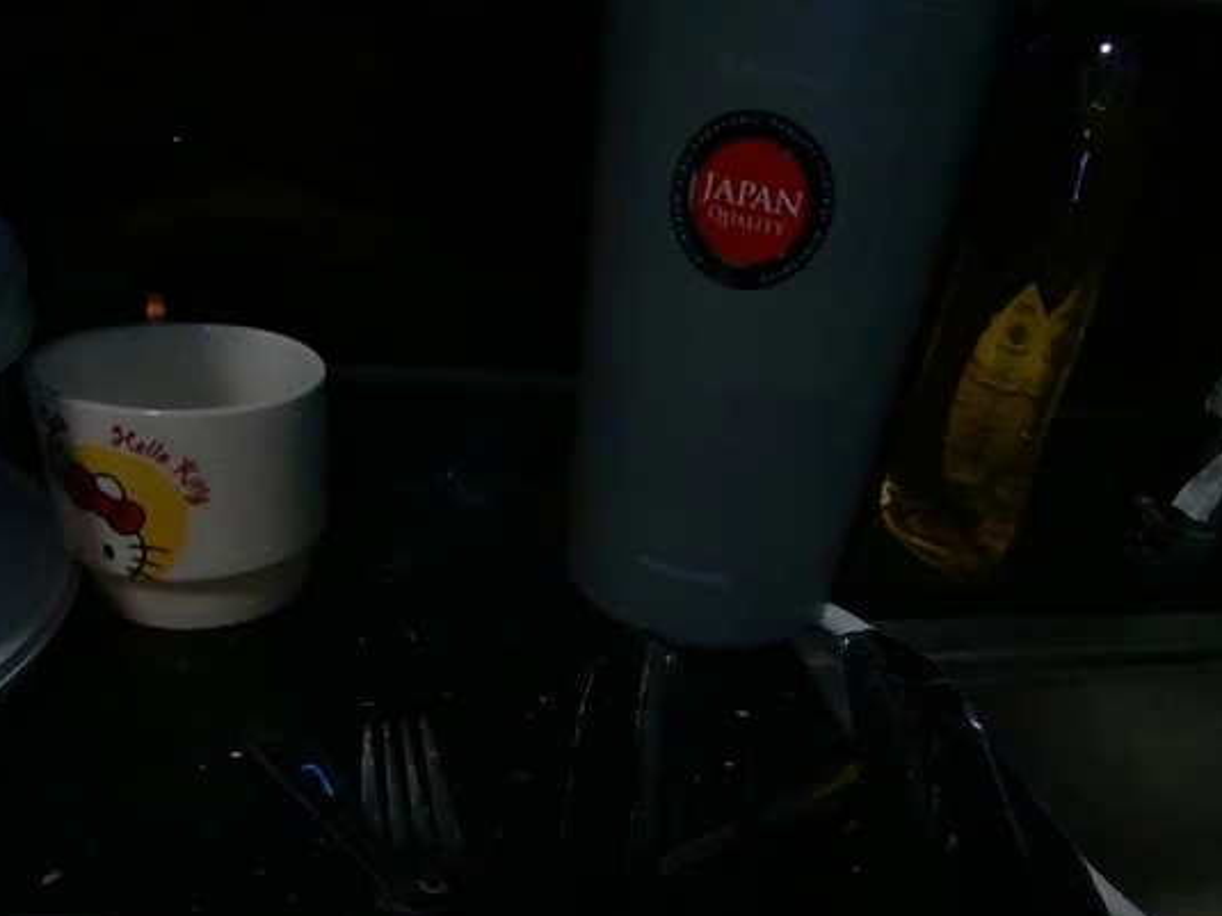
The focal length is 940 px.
distance between the white cartoon mug and the fork - 11.0 centimetres.
estimated width of the fork - 2.3 centimetres.
